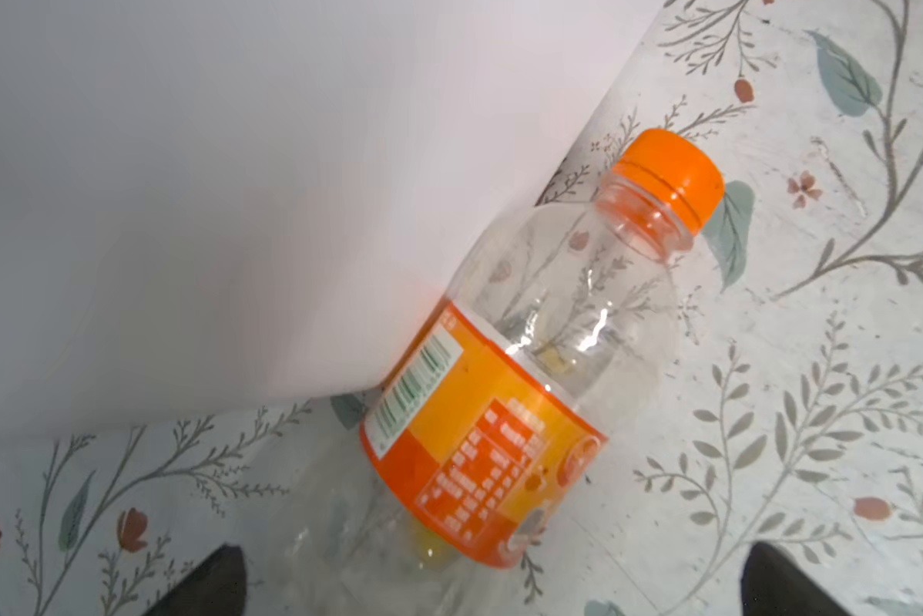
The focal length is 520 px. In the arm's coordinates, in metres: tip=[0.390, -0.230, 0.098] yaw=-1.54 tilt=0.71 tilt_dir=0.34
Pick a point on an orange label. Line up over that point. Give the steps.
Orange label: at (477, 444)
Spot straight below the gripper: (519, 534)
Gap right in the picture ≈ -0.007 m
Gap up in the picture ≈ 0.020 m
Picture right, in the arm's axes = (cos(yaw), sin(yaw)) = (cos(-1.54), sin(-1.54)) = (0.031, -1.000)
Picture up, in the arm's axes = (-sin(yaw), cos(yaw)) = (1.000, 0.031)
Move = gap right × picture right + gap up × picture up = -0.007 × (0.031, -1.000) + 0.020 × (1.000, 0.031) = (0.020, 0.008) m
Goal = tip + move = (0.390, -0.230) + (0.020, 0.008) = (0.410, -0.222) m
Length of the move = √(0.020² + 0.008²) = 0.022 m
Lined up before moving (within 0.02 m)? 0.022 ≥ 0.02, so no
